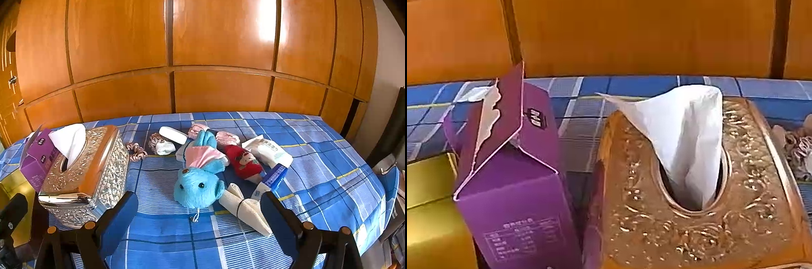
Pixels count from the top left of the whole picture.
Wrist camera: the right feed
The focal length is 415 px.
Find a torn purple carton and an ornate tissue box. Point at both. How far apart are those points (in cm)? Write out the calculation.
Torn purple carton: at (515, 204), depth ≈ 22.2 cm
Ornate tissue box: at (697, 225), depth ≈ 19.9 cm
Difference across the image ≈ 9.5 cm
Depth difference = 22.2 - 19.9 = 2.3 cm
Distance = √(difference across the image² + depth difference²) = √(9.5² + 2.3²) = 9.8 cm
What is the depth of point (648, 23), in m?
0.548
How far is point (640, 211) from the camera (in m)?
0.214
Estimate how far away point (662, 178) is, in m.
0.230
